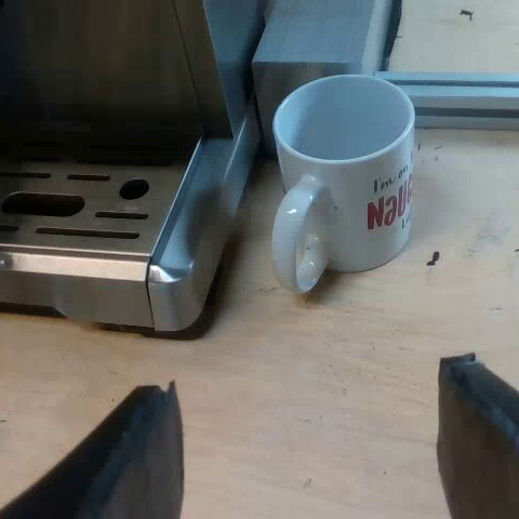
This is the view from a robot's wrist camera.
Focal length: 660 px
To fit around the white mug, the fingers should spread 8 cm.
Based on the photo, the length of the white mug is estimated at 12 cm.
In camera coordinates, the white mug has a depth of 36 cm.
